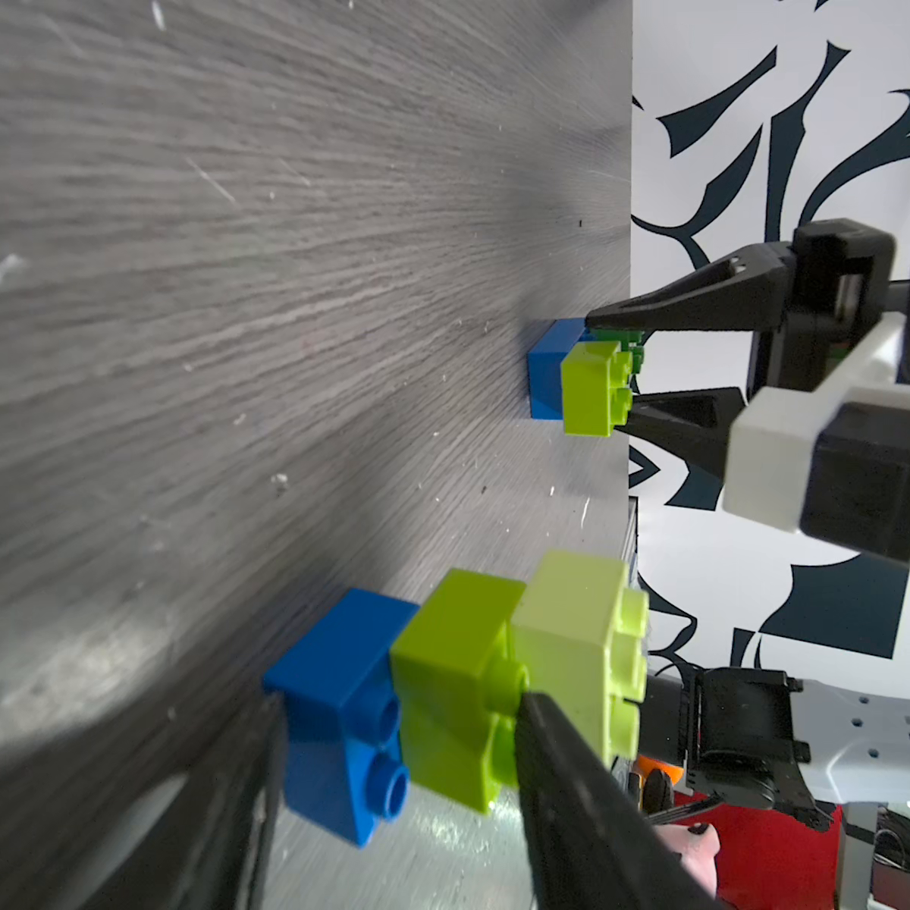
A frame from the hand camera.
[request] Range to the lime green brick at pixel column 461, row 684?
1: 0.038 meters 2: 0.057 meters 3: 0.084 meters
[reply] 3
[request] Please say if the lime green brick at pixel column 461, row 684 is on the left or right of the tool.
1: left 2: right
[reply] 2
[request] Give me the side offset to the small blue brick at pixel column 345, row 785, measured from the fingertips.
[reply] left: 0.006 meters
